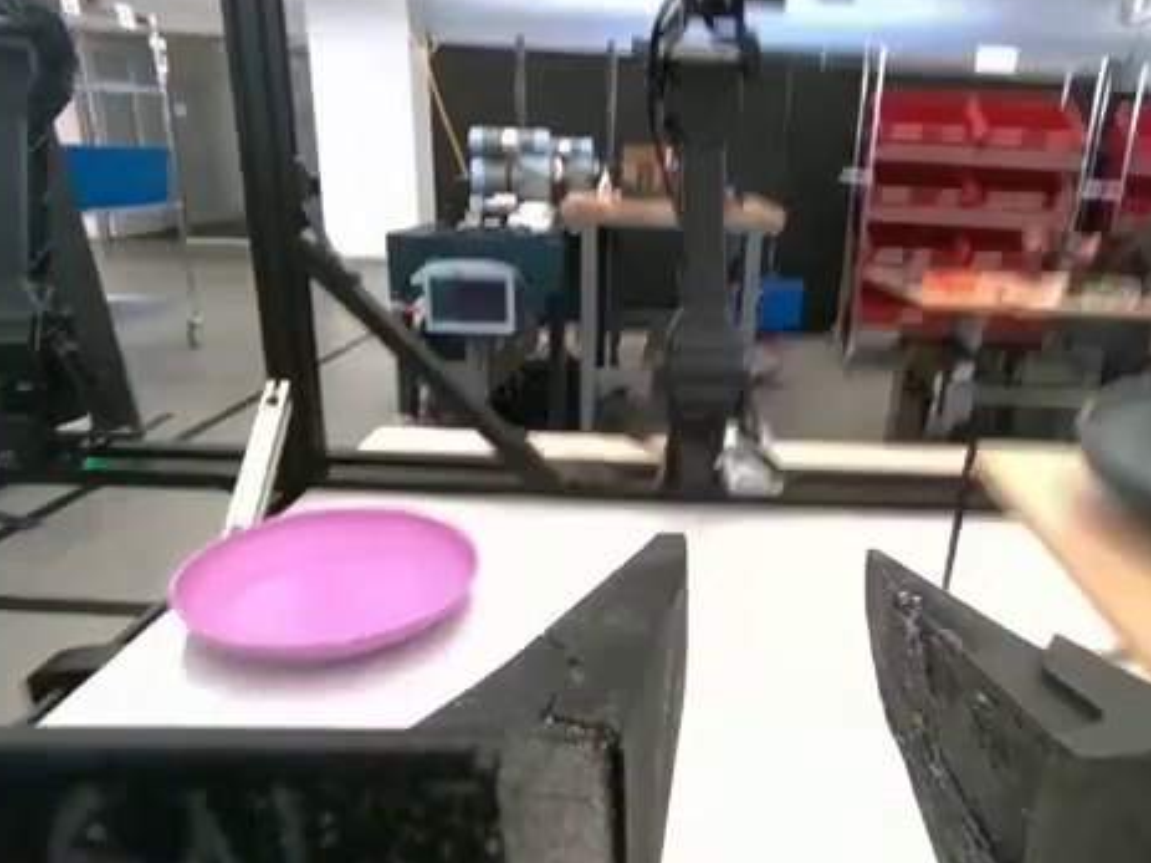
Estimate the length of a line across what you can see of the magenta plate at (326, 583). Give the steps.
Physical size ≈ 18.3 cm
Edges: (172, 585), (471, 585)
Apparent size = 471 - 172 = 299 px
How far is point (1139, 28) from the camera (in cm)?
420.5
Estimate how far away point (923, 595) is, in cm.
8.4
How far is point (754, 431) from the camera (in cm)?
77.5
